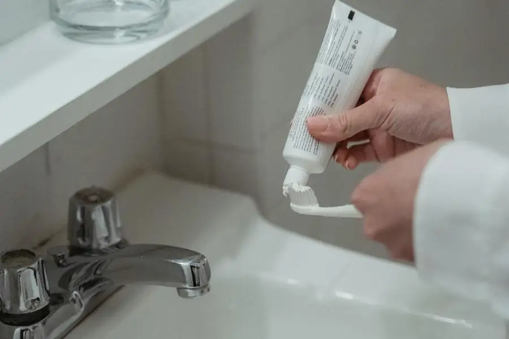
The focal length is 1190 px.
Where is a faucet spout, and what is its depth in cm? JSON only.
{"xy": [131, 269], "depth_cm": 92.2}
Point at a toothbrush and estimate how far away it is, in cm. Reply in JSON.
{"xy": [313, 207], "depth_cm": 93.7}
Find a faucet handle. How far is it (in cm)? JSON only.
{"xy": [93, 219], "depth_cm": 94.7}
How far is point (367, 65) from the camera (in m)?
0.94
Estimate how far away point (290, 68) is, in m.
1.17
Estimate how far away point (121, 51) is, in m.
0.92
